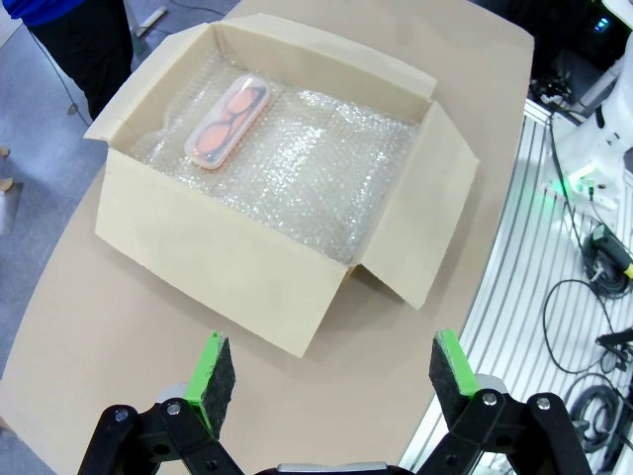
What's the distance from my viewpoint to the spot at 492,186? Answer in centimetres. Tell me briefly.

I'd say 51.1 centimetres.

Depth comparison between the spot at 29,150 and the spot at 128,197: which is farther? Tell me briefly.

The spot at 29,150 lies farther out.

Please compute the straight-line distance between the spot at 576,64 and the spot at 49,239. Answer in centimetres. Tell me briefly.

About 313.6 centimetres apart.

